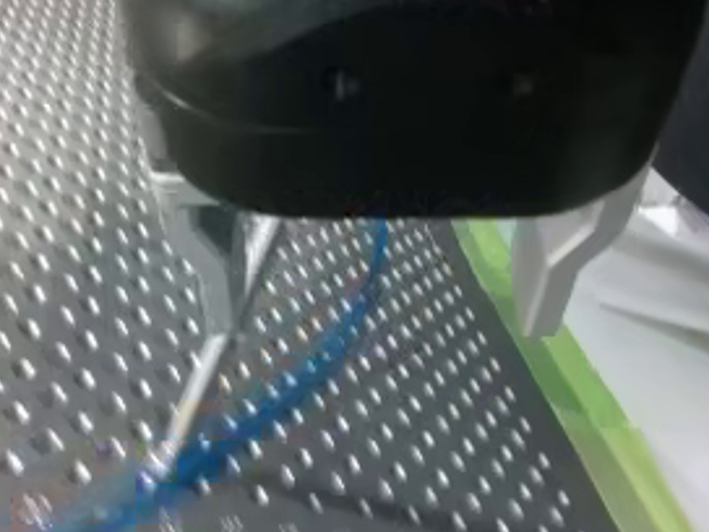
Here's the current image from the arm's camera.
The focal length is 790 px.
i need the depth for pixel (170, 280)
Answer in m. Round it.
0.34 meters
i need the depth for pixel (572, 528)
Answer in m. Round it.
0.33 meters
i need the depth for pixel (660, 332)
Answer in m. Round it.
0.53 meters
i need the depth for pixel (152, 431)
Answer in m. Round it.
0.27 meters
i need the depth for pixel (53, 288)
Answer in m. Round it.
0.30 meters
i need the depth for pixel (306, 481)
Answer in m. Round it.
0.28 meters
does the camera sit more than 0.71 meters from pixel (697, 366)
Write 1 for yes and 0 for no.
0
